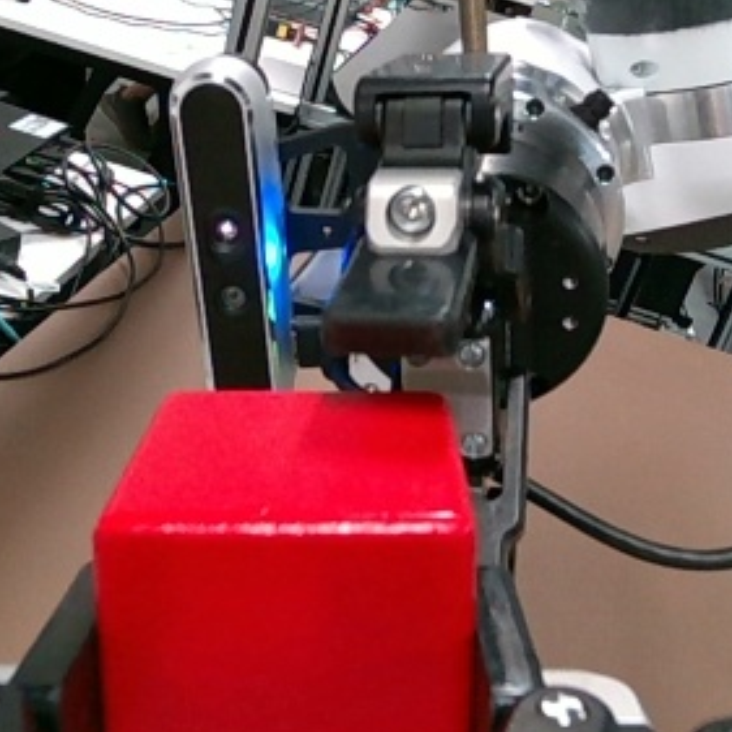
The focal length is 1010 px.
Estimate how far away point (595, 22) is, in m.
0.374
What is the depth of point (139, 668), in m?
0.130
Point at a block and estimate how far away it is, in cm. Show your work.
Pixel: (287, 613)
Endpoints: (97, 617), (475, 617)
Apparent size = 475 - 97 = 378 px
Physical size ≈ 4.9 cm
Depth = focal length × physical size / apparent size = 1010 × 4.9 / 378 = 13.1 cm
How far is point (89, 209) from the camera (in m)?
1.233
